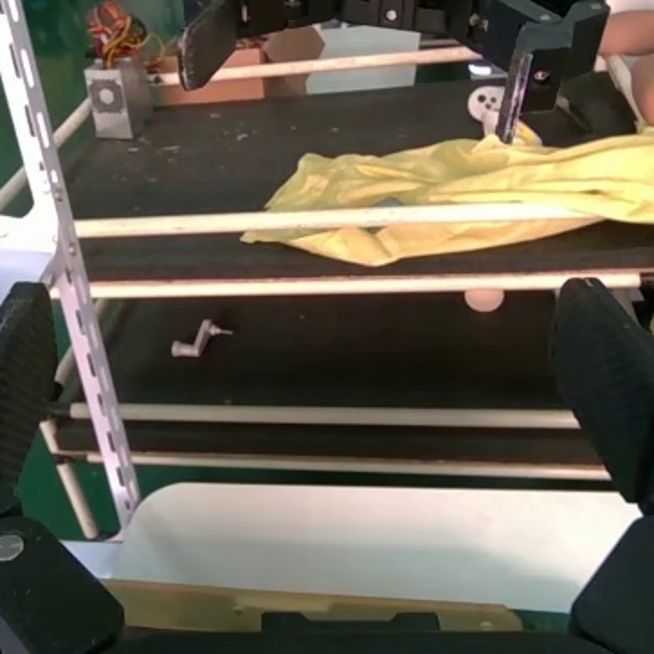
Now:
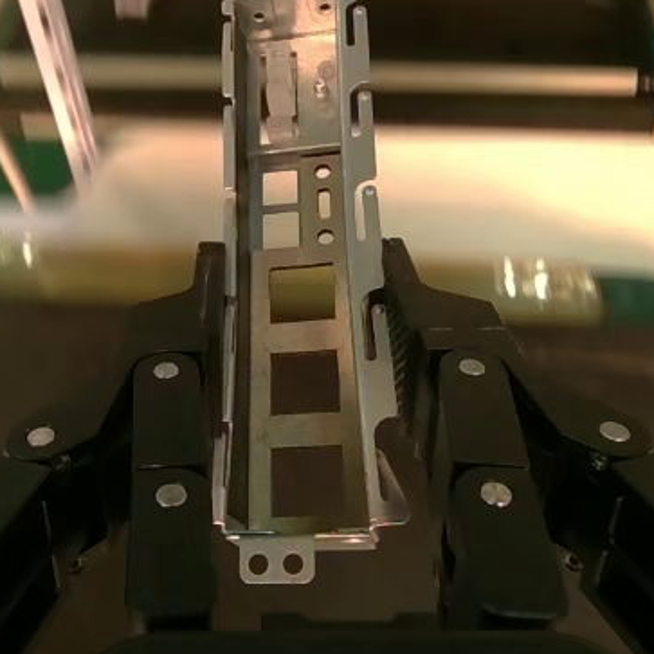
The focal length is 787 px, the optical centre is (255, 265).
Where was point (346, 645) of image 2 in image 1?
on the gripper
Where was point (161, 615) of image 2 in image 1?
on the gripper
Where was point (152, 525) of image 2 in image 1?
on the gripper
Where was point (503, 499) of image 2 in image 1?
on the gripper
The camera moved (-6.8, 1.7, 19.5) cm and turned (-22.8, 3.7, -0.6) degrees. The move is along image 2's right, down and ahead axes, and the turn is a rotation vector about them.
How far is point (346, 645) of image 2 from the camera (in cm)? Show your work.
In image 1: it moves with the camera, so can't triangulate
Depth ≈ 7.1 cm
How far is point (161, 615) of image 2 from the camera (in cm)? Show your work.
In image 1: it moves with the camera, so can't triangulate
Depth ≈ 8.0 cm
